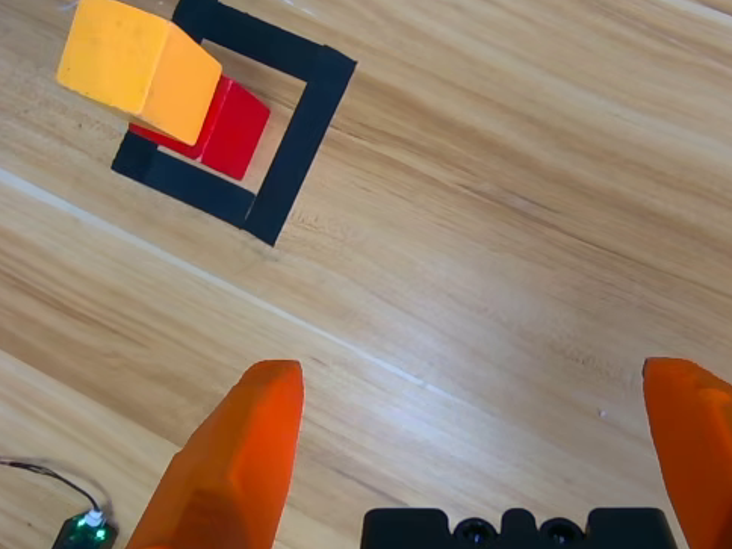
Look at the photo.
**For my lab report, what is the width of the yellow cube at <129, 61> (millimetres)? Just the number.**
38

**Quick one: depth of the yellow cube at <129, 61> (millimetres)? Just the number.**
226

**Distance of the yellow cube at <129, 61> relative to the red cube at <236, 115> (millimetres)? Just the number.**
55

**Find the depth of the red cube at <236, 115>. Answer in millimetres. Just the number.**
276

